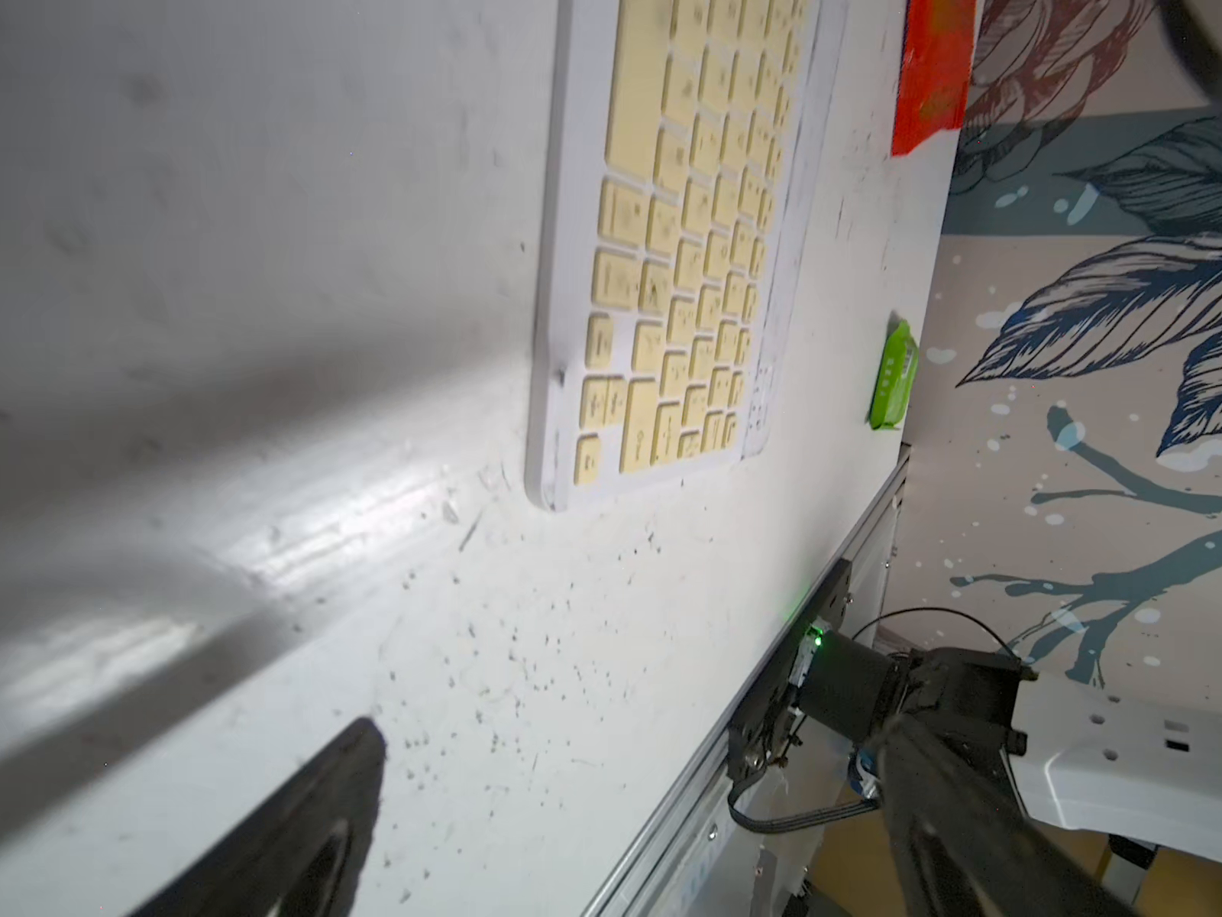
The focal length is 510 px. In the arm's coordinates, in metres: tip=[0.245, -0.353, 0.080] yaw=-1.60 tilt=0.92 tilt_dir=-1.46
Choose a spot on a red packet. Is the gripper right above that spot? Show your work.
Red packet: at (929, 46)
Spot straight below the gripper: (437, 605)
Gap right in the picture: about 0.317 m
Gap up in the picture: about 0.175 m
Picture right, in the arm's axes = (cos(yaw), sin(yaw)) = (cos(-1.60), sin(-1.60)) = (-0.029, -1.000)
Picture up, in the arm's axes = (-sin(yaw), cos(yaw)) = (1.000, -0.029)
Move = gap right * picture right + gap up * picture up = 0.317 * (-0.029, -1.000) + 0.175 * (1.000, -0.029) = (0.166, -0.322) m
New position = tip + move = (0.245, -0.353) + (0.166, -0.322) = (0.411, -0.675) m
Distance to move = sqrt(0.166^2 + (-0.322)^2) = 0.362 m
Lined up (within 0.02 m)? 0.362 >= 0.02, so no
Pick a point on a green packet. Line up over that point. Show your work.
Green packet: at (899, 358)
Spot straight below the gripper: (437, 605)
Gap right in the picture: about 0.385 m
Gap up in the picture: about 0.001 m
Picture right, in the arm's axes = (cos(yaw), sin(yaw)) = (cos(-1.60), sin(-1.60)) = (-0.029, -1.000)
Picture up, in the arm's axes = (-sin(yaw), cos(yaw)) = (1.000, -0.029)
Move = gap right * picture right + gap up * picture up = 0.385 * (-0.029, -1.000) + 0.001 * (1.000, -0.029) = (-0.010, -0.385) m
New position = tip + move = (0.245, -0.353) + (-0.010, -0.385) = (0.235, -0.738) m
Distance to move = sqrt((-0.010)^2 + (-0.385)^2) = 0.385 m
Lined up to begin with (within 0.02 m)? 0.385 >= 0.02, so no
